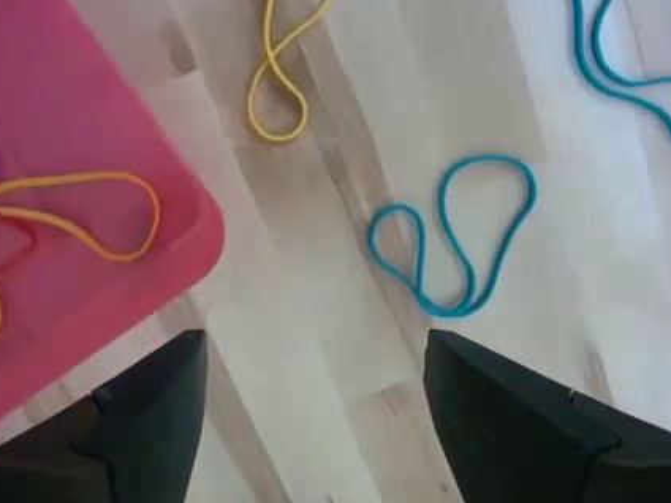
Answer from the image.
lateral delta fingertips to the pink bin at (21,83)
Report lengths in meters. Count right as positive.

-0.118

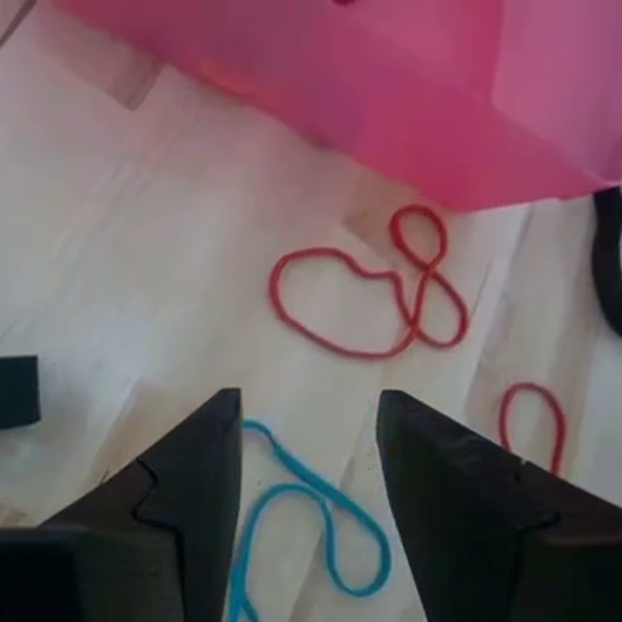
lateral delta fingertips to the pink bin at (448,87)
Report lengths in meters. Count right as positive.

0.046

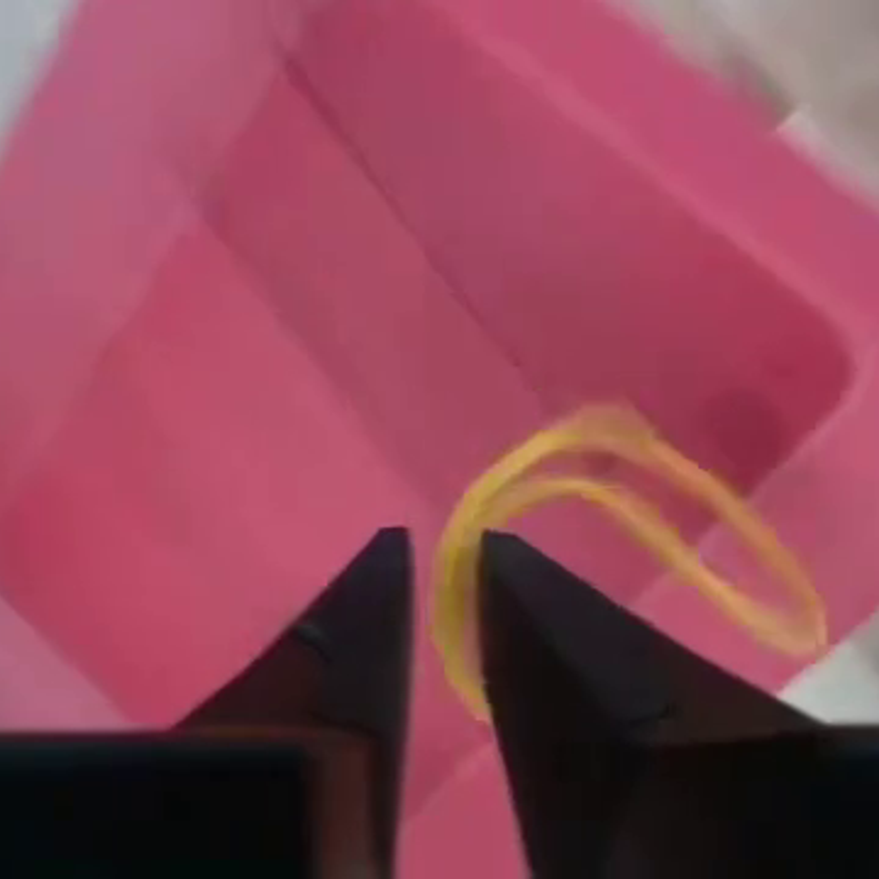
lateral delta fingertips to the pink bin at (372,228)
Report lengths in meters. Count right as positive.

-0.013

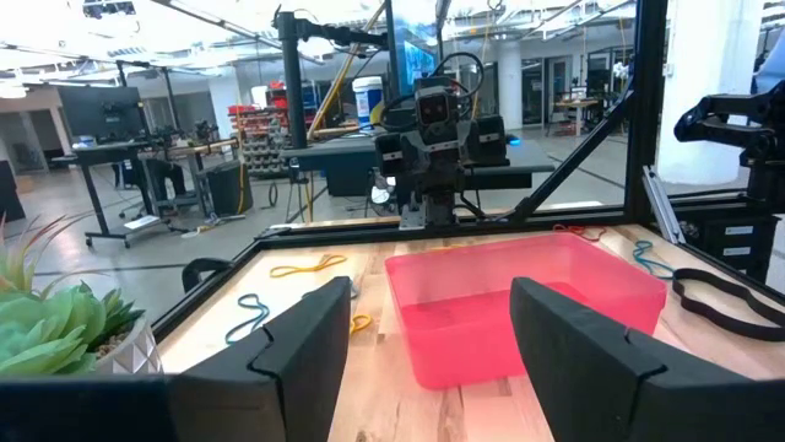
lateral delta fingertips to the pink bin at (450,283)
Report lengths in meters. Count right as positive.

0.051

